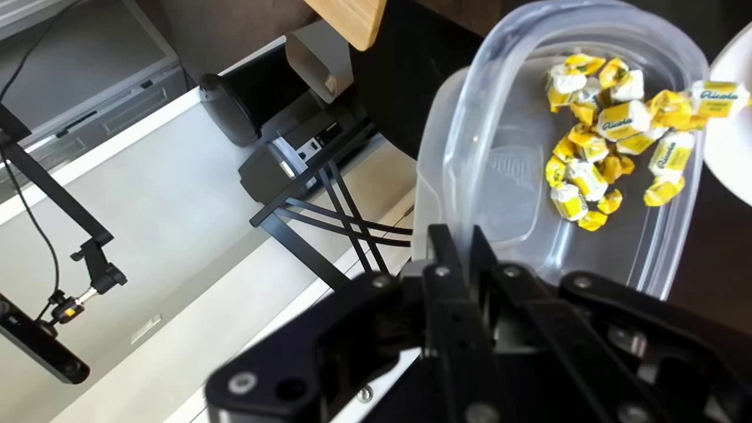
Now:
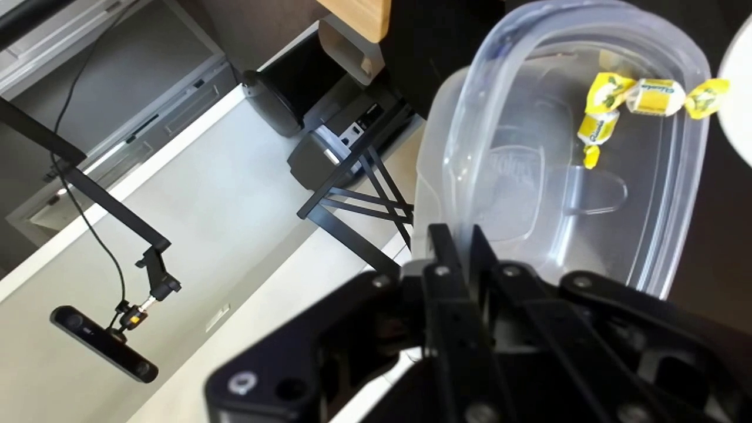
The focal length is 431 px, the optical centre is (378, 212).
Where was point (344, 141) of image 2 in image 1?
[301, 155]
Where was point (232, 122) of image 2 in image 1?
[183, 125]
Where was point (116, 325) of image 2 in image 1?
[47, 317]
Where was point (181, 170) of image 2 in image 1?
[122, 169]
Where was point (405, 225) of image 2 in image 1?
[360, 241]
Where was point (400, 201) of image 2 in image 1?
[357, 217]
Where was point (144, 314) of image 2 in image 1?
[81, 307]
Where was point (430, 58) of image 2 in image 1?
[400, 79]
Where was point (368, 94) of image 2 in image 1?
[328, 113]
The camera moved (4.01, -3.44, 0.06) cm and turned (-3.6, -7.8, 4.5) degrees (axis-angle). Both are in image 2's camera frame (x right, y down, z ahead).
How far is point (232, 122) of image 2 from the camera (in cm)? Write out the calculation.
Same point in image 1: (183, 125)
Lens distortion: small
Corrected for the turn = (183, 125) rotated by (3.6, 7.8, -4.5) degrees = (241, 114)
Shift in x = 241 - 232 = 9 px, too small to triangulate
Depth by eye: about 195.9 cm
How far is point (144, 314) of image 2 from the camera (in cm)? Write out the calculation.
Same point in image 1: (81, 307)
Lens distortion: small
Corrected for the turn = (81, 307) rotated by (3.6, 7.8, -4.5) degrees = (170, 292)
Shift in x = 170 - 144 = 26 px
Pixels from centre = 170 - 378 = -208 px
Depth = (focal length * move right - pixels from centre * move ahead) / shift = (431 * 4.01 - (-208) * 0.06) / 26 = (1728.31 - (-12.48)) / 26 = 1740.79 / 26 = 67.0 cm
